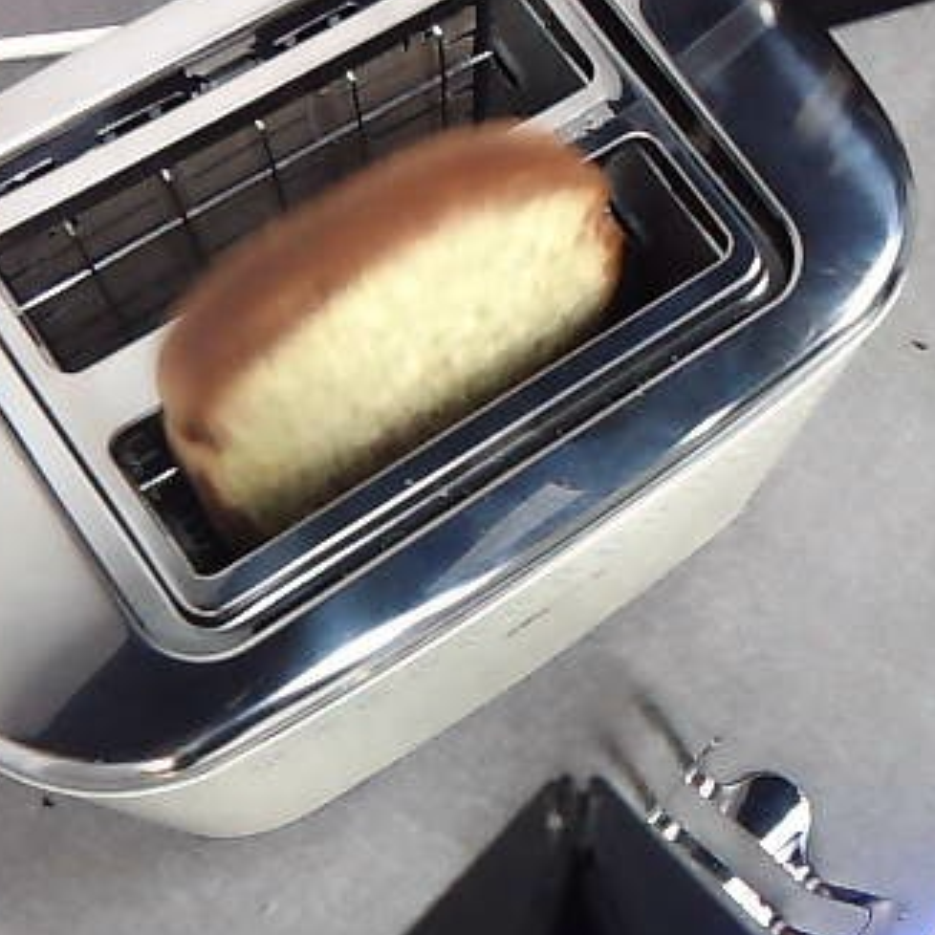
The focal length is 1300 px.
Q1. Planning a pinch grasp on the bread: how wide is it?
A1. Around 2.1 inches, I'd say.

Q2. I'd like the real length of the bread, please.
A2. Estimated 4.1 inches.

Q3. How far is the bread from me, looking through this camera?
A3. It's roughly 10.3 inches from the lens.

